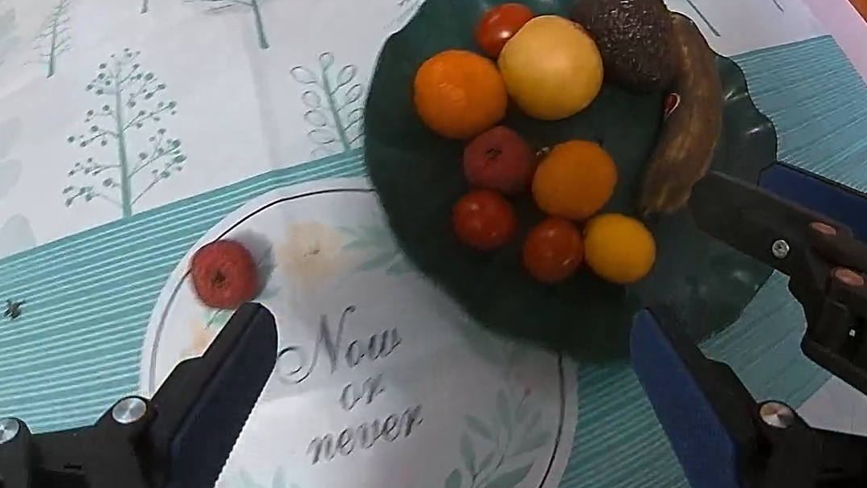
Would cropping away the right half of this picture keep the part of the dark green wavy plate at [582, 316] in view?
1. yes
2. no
2. no
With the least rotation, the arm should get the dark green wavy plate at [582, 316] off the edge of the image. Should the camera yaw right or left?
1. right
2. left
2. left
